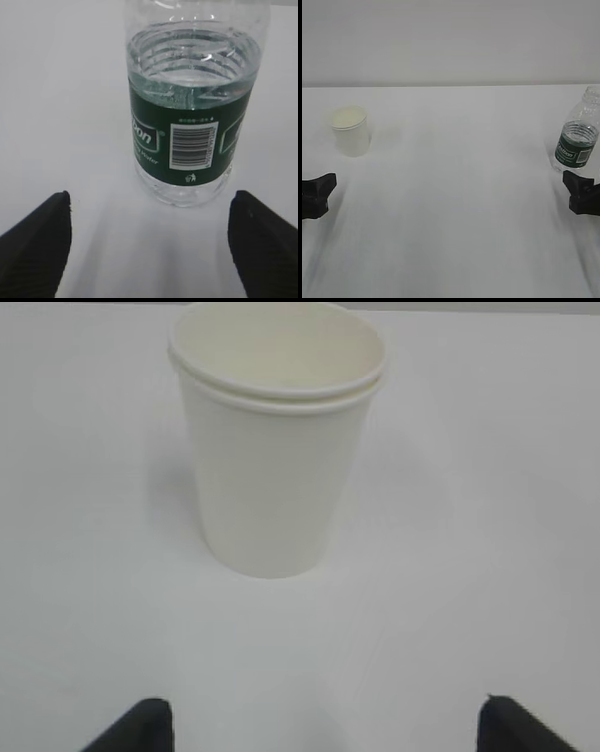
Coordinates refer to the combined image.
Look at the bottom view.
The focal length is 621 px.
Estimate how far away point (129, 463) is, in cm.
29.1
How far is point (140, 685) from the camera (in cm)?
20.6
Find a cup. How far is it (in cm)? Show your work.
Location: (276, 436)
Edge pixels: (182, 402), (351, 460)
Apparent span = sqrt((351 - 182)^2 + (460 - 402)^2) = 179 px
Actual span ≈ 6.1 cm
Distance from the camera = focal length * actual span / apparent span = 621 * 6.1 / 179 = 21.2 cm
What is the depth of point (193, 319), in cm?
21.0
